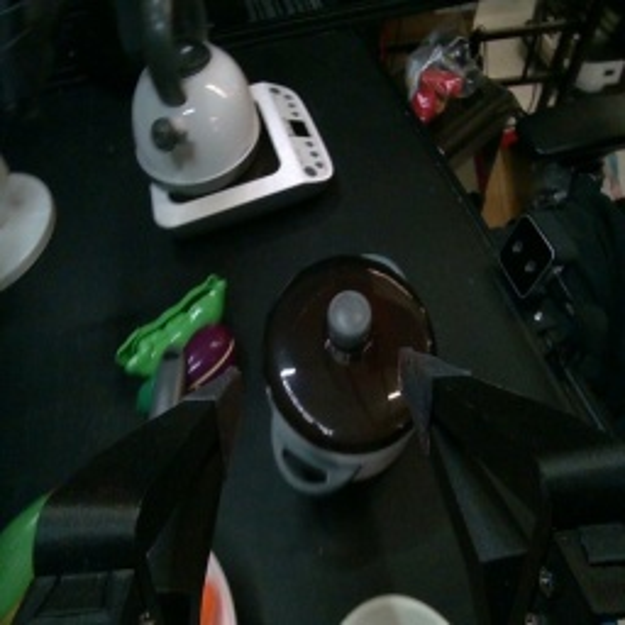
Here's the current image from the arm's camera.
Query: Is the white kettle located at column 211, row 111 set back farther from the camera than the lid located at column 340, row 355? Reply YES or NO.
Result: YES.
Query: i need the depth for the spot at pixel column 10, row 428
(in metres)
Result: Roughly 0.304 metres.
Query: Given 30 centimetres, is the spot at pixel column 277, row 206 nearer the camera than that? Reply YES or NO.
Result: NO.
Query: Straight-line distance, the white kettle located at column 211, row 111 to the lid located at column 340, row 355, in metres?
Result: Roughly 0.231 metres.
